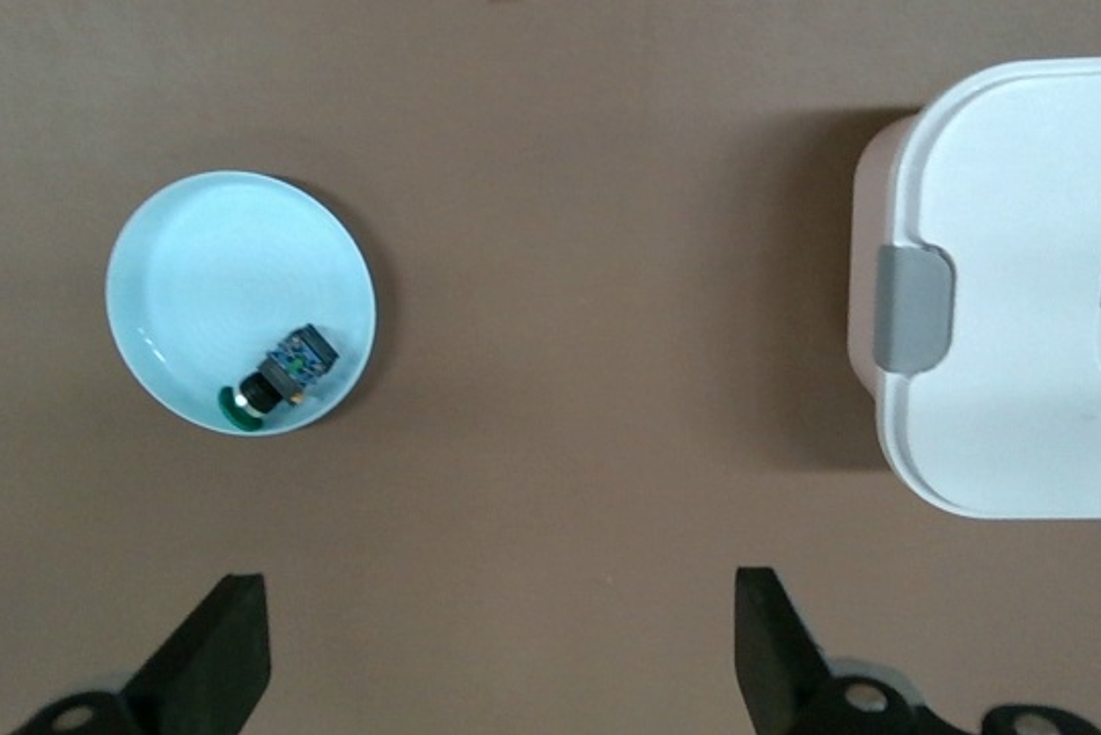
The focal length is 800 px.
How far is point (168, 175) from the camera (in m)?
0.543
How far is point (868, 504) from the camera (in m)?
0.578
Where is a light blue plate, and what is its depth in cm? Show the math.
Position in the image: (230, 258)
Endpoints: (107, 304), (373, 304)
Size in the image = 373 - 107 = 266 px
Actual size ≈ 18.4 cm
Depth = focal length * actual size / size in the image = 800 * 18.4 / 266 = 55.3 cm
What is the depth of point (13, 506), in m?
0.592
